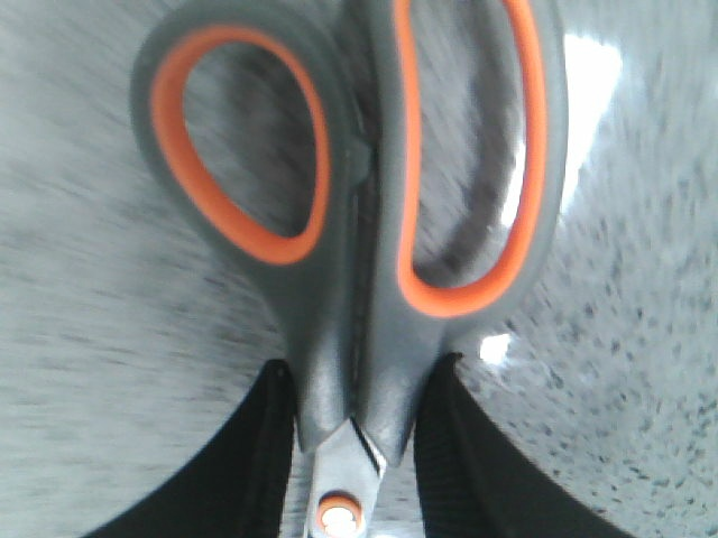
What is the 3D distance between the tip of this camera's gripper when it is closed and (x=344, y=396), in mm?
4

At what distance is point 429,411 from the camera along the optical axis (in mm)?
100

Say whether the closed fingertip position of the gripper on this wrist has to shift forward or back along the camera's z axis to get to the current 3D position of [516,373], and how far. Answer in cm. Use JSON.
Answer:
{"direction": "forward", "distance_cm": 2.5}

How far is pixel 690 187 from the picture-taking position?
0.418 ft

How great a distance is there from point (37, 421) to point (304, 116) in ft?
0.389

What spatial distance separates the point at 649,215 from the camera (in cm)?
13.0

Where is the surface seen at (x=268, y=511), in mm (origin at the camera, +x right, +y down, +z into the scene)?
(-13, 37, 78)

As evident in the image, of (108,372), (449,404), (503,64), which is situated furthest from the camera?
(108,372)

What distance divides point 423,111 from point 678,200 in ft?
0.203

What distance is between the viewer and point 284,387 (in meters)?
0.100

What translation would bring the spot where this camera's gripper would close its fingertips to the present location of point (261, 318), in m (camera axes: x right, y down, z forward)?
(-0.025, -0.014, 0.029)

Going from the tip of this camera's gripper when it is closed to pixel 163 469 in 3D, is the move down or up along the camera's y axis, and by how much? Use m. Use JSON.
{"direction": "down", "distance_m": 0.031}

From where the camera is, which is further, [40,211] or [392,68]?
[40,211]

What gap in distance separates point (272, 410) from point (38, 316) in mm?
96

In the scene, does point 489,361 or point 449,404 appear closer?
point 449,404

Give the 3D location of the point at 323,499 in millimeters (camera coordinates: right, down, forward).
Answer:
(-8, 55, 121)

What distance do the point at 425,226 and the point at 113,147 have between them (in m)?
0.079

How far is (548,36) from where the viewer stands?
0.101 metres

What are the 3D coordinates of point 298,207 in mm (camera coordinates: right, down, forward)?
(-15, -10, 136)

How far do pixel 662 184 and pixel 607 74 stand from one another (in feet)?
0.093

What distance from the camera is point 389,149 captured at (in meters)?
0.101

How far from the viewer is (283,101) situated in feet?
0.428

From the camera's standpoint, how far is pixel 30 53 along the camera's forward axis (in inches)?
5.25

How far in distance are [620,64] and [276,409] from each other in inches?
4.03

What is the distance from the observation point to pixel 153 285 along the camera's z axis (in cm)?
14.6

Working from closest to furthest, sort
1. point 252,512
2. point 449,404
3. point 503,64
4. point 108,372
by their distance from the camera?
point 252,512, point 449,404, point 503,64, point 108,372
